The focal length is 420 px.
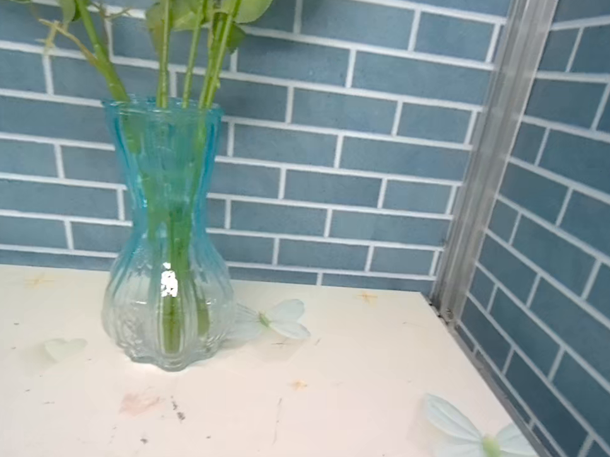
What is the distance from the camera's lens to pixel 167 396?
1.078 feet

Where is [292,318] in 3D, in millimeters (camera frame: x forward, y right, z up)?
(464, -14, -95)

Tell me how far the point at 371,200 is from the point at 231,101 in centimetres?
20.3

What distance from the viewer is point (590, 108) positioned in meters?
0.41

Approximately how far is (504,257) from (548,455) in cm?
20.2

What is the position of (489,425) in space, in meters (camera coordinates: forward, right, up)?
(0.348, 0.157, -0.157)

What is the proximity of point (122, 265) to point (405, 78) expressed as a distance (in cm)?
36.7

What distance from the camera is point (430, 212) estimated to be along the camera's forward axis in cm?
57.9

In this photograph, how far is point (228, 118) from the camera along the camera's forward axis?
0.50 meters

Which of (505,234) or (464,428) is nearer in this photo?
(464,428)

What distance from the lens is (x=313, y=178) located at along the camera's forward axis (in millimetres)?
539

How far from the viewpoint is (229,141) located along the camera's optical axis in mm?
508

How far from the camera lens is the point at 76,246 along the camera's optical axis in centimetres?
52.5

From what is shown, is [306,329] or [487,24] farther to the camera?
[487,24]

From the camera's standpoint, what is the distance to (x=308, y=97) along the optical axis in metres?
0.51

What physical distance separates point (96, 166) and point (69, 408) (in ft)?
0.92

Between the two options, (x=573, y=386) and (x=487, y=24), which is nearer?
(x=573, y=386)

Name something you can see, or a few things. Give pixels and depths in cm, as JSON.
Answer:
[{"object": "aqua vase", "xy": [168, 246], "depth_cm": 32.7}]
